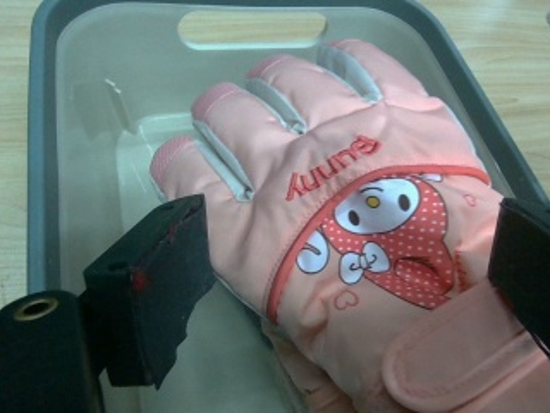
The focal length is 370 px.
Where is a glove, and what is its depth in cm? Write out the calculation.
Location: (327, 159)
Opposite edges: (252, 307), (475, 154)
Apparent span = sqrt((475 - 252)**2 + (307 - 154)**2) = 270 px
Physical span ~ 7.9 cm
Depth = focal length * physical span / apparent span = 370 * 7.9 / 270 = 10.8 cm
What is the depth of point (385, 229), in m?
0.109
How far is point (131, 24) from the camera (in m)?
0.180
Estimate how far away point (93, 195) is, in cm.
16.1
